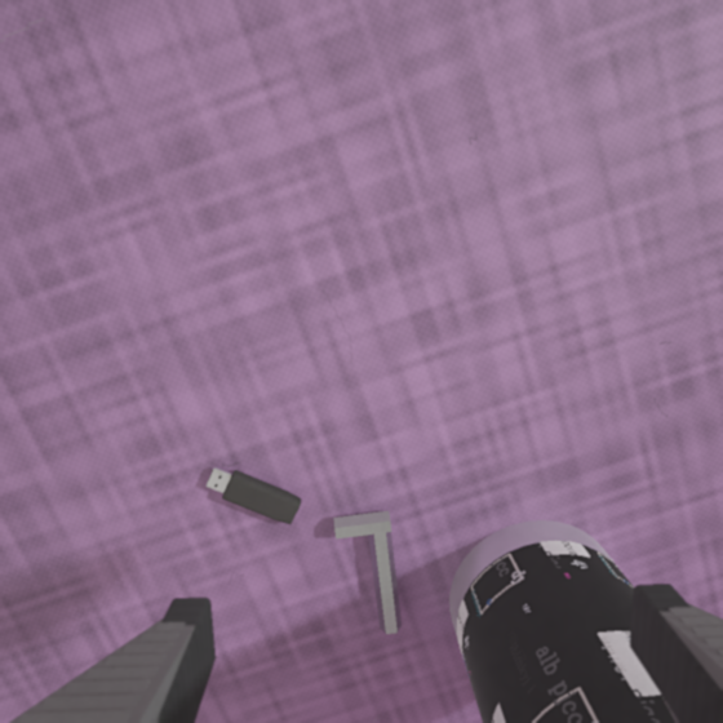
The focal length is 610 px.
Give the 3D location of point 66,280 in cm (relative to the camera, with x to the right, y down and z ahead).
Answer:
(-9.9, -2.7, 20.5)

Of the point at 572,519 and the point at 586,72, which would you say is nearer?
the point at 586,72

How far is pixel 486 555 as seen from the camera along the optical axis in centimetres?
23.0

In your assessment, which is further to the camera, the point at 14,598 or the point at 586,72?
the point at 14,598

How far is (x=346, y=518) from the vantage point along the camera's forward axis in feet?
0.749

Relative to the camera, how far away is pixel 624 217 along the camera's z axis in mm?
210

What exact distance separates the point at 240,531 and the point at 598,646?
128mm

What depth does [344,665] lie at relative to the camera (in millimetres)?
250

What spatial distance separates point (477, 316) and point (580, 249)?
42mm

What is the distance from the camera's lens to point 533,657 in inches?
7.01

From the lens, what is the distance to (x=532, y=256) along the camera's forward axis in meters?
0.212

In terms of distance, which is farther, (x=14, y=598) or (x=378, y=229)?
(x=14, y=598)

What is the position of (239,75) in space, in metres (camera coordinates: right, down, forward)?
(-0.038, -0.090, 0.192)

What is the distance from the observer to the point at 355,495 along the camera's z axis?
23.1 centimetres

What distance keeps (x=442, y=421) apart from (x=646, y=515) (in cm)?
9.2

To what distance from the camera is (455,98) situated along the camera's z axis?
19.8 centimetres

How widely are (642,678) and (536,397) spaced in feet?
0.316
